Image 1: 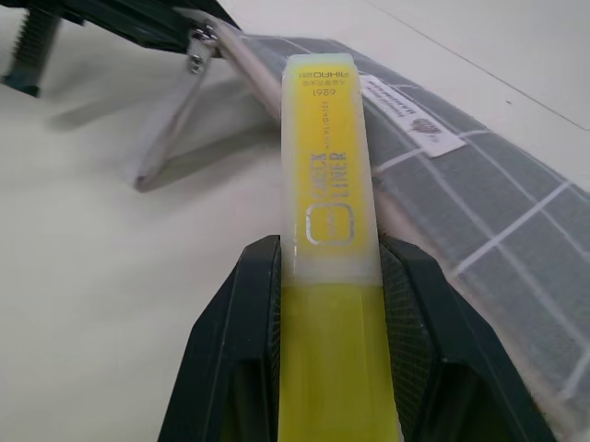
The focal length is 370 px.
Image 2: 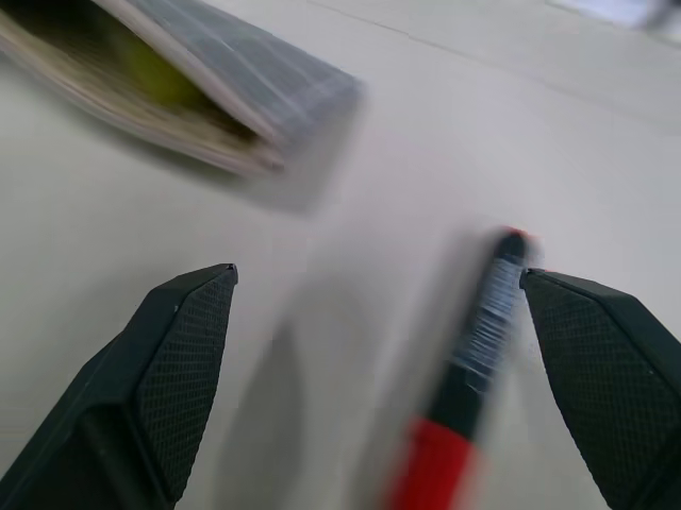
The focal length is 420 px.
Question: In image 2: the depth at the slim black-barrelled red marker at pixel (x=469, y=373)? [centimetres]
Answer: Seen from the camera, the slim black-barrelled red marker at pixel (x=469, y=373) lies at a depth of 11.6 centimetres.

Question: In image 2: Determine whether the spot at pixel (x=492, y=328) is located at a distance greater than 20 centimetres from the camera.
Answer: nope

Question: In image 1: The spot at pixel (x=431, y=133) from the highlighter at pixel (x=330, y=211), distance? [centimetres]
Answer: As the crow flies, the spot at pixel (x=431, y=133) to the highlighter at pixel (x=330, y=211) is 6.5 centimetres.

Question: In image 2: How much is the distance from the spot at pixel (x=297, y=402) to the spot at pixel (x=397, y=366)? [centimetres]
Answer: The distance separating the spot at pixel (x=297, y=402) and the spot at pixel (x=397, y=366) is roughly 3.1 centimetres.

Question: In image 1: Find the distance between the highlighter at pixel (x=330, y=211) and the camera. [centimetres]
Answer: The highlighter at pixel (x=330, y=211) appears at a camera distance of 9.4 centimetres.

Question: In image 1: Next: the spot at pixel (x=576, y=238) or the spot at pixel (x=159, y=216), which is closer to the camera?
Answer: From the camera's viewpoint, the closer of the spot at pixel (x=576, y=238) and the spot at pixel (x=159, y=216) is the spot at pixel (x=576, y=238).

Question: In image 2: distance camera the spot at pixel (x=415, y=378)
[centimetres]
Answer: The spot at pixel (x=415, y=378) sits 12.2 centimetres from the camera.

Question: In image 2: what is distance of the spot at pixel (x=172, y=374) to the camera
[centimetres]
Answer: The camera is separated from the spot at pixel (x=172, y=374) by 6.7 centimetres.

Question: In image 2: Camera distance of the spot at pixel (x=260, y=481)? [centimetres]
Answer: The range from the camera to the spot at pixel (x=260, y=481) is 9.7 centimetres.

